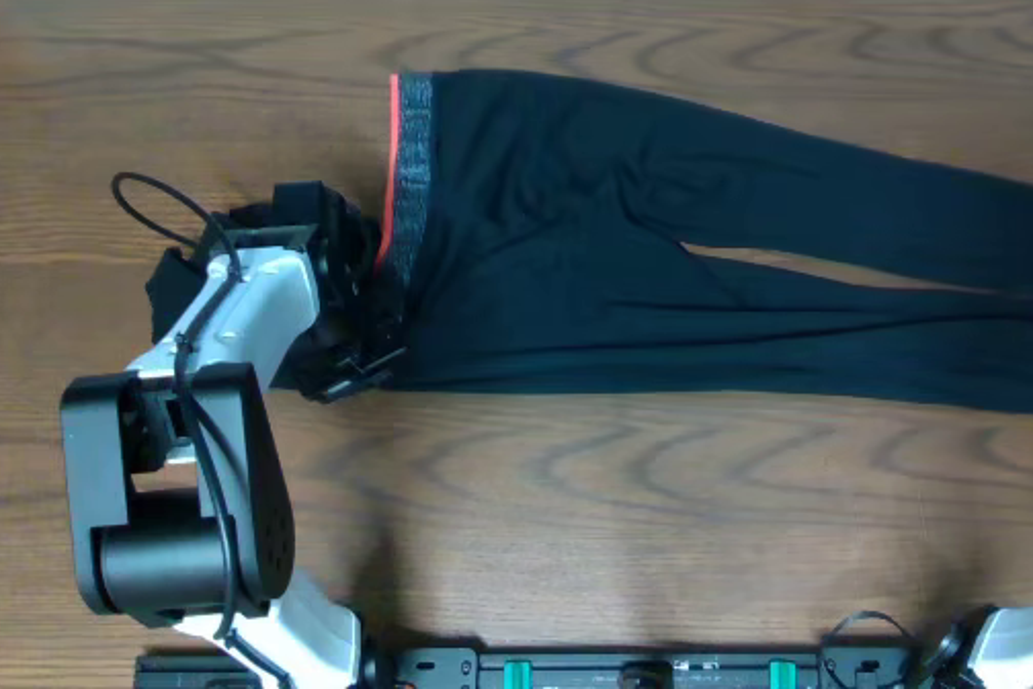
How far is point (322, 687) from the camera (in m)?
0.654
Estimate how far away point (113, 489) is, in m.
0.466
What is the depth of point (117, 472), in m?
0.466
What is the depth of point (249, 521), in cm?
46.7
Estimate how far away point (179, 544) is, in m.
0.468
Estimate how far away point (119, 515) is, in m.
0.466
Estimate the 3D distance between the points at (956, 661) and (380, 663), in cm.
43.8
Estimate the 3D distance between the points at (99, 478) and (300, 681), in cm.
24.4
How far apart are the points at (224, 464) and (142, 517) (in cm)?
5.5
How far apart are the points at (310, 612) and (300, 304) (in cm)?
20.5
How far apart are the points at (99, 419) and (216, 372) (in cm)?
5.9
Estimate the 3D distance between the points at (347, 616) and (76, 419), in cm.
30.4
